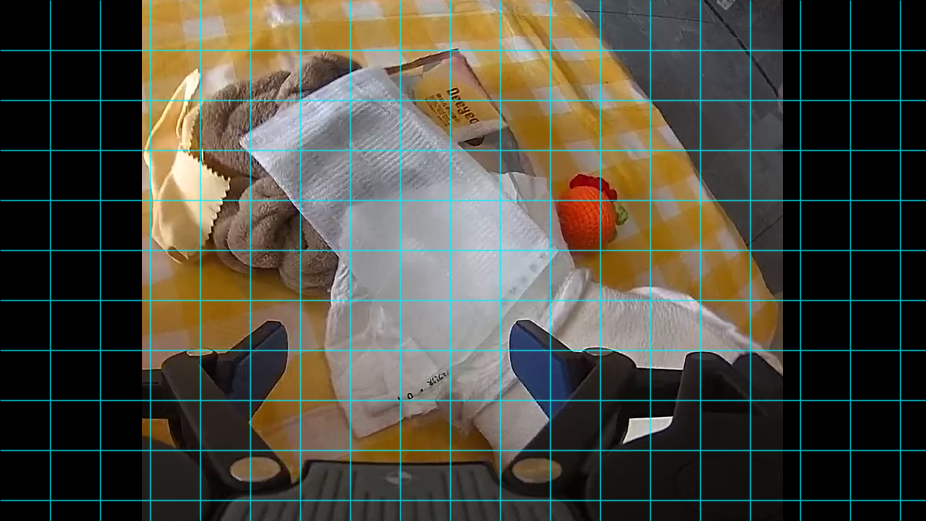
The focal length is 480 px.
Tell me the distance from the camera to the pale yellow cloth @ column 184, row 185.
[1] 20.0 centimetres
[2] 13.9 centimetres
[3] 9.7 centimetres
1
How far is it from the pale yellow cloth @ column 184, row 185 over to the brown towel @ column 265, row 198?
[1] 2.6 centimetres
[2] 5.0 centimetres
2
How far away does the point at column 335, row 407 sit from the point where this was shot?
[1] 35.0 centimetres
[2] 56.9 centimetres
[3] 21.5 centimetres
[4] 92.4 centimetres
3
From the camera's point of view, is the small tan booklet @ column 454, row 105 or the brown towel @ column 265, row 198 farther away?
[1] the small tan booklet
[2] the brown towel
1
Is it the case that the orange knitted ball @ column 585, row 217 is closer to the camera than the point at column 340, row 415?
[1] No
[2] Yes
1
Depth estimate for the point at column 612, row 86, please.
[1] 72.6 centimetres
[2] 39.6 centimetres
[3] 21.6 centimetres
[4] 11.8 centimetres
2
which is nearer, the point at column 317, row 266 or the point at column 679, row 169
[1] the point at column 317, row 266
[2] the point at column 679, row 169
1
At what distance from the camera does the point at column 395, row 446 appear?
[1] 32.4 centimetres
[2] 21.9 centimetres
2
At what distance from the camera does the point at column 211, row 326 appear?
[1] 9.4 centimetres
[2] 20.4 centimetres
2
